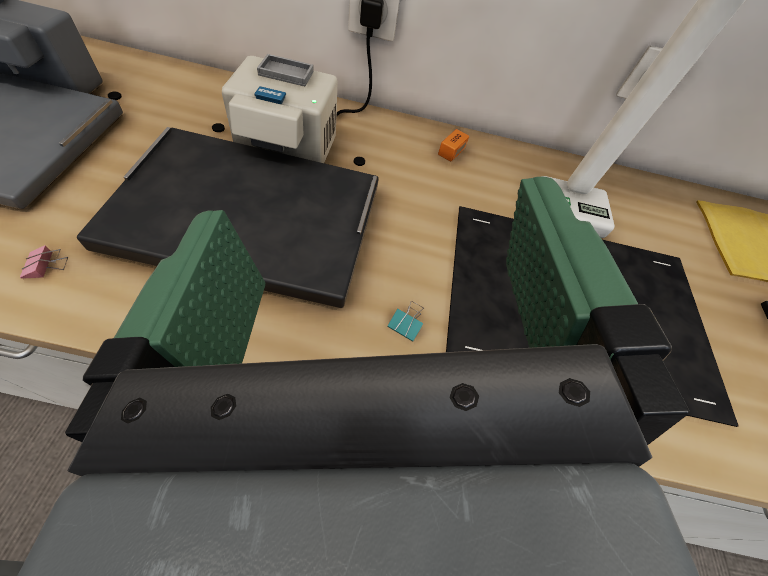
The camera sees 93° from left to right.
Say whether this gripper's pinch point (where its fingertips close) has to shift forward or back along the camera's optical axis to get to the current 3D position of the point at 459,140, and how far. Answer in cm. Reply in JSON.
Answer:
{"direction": "forward", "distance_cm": 56.1}

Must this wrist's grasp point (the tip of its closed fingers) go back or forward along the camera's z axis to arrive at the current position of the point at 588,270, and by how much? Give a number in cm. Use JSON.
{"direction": "back", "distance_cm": 4.7}

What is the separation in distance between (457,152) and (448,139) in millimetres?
30

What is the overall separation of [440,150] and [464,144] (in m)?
0.05

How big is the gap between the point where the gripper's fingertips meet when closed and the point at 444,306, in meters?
0.41

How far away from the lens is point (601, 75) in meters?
0.65

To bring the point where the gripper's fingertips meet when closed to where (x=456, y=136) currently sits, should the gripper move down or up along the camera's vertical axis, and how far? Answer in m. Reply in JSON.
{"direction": "up", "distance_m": 0.272}

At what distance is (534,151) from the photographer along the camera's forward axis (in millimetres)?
759

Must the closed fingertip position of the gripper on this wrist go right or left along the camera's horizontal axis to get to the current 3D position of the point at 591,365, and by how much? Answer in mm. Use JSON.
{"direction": "right", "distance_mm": 39}

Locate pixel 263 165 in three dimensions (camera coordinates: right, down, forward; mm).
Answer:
(-190, -193, 575)

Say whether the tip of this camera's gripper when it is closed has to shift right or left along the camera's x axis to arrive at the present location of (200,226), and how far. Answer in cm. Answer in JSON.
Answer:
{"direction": "left", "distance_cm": 5.4}

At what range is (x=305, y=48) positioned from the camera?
700 mm

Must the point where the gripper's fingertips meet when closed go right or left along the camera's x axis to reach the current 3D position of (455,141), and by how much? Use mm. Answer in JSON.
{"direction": "right", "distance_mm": 138}

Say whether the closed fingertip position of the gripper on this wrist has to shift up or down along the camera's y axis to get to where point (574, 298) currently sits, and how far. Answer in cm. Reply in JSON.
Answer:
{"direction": "down", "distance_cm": 2.0}

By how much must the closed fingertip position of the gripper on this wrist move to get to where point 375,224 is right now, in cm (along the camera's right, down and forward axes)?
(-1.0, -8.5, 45.8)

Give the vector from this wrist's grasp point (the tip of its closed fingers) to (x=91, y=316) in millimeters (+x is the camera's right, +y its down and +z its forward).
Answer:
(-352, 52, 314)

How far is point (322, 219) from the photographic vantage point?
53.2 cm

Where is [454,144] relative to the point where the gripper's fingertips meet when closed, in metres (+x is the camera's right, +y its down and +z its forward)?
(0.135, -0.251, 0.553)

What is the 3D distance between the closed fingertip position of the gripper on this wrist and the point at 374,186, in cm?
47.8

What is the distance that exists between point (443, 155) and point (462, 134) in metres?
0.06
